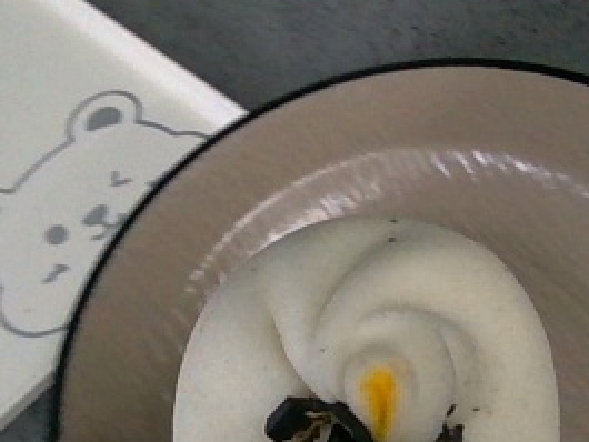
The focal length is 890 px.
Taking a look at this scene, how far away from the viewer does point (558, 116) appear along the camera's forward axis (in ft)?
0.897

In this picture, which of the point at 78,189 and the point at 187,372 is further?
the point at 78,189

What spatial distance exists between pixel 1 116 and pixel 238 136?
6.59 inches

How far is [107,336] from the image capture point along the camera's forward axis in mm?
265

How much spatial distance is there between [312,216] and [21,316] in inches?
5.03

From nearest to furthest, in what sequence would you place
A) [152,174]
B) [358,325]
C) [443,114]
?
[358,325] < [443,114] < [152,174]

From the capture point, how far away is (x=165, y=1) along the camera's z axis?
1.377 ft

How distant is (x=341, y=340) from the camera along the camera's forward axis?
0.332 feet

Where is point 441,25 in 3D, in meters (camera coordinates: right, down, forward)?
(0.060, -0.080, 0.368)

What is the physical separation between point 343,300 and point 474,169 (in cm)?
18.8

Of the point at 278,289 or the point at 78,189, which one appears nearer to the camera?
the point at 278,289

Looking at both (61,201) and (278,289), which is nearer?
(278,289)

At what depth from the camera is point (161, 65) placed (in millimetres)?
388

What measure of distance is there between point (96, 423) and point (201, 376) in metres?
0.151

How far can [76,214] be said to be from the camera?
0.366 m

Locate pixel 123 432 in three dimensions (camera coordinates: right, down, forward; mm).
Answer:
(-49, 60, 251)

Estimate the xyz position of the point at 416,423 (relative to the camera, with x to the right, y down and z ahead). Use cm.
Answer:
(1.3, 2.1, 9.2)

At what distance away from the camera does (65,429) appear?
24.7cm

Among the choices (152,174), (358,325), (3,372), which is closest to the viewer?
(358,325)

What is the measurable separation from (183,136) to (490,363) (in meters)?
0.279

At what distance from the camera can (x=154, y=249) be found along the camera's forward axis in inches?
11.04

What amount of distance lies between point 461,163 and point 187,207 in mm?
89

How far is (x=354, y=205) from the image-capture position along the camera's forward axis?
11.40 inches
